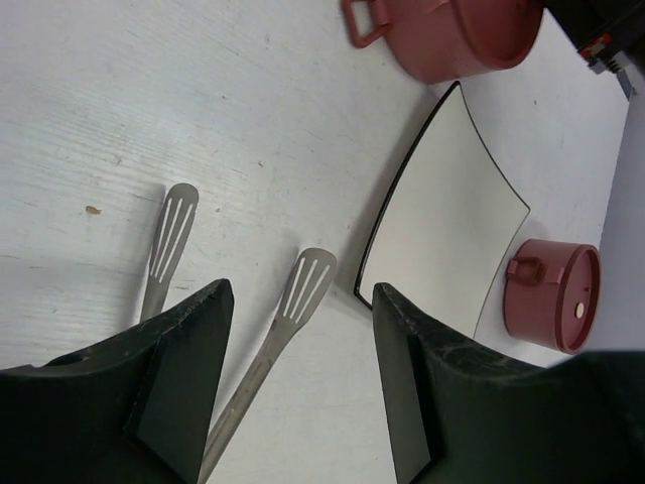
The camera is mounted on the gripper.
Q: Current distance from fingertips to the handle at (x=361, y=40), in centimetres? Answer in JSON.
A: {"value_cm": 23.4}
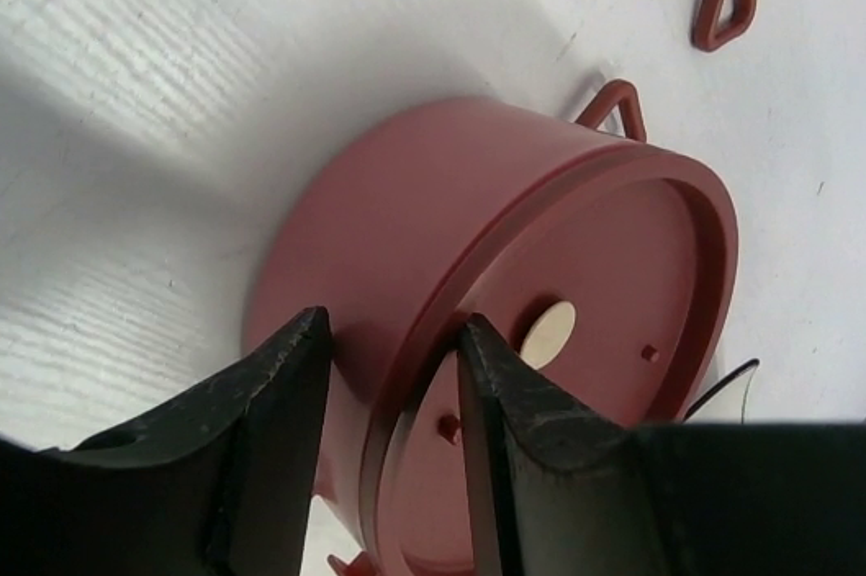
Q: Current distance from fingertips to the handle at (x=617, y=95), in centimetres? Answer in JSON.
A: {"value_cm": 14.1}
